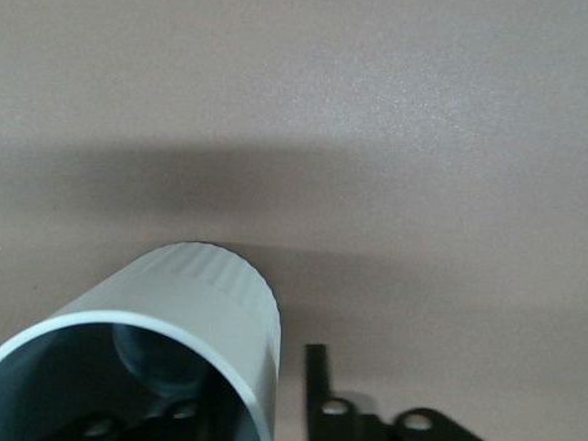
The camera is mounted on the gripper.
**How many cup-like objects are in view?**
Just one.

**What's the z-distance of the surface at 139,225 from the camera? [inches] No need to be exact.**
8 in.

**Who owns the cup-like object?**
The photo can't tell.

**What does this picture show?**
A pale, hollow, cup-like object with a ribbed end lies on a plain beige-grey surface, with black gripper parts at the bottom edge.

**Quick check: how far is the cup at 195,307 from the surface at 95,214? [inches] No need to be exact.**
4 in.

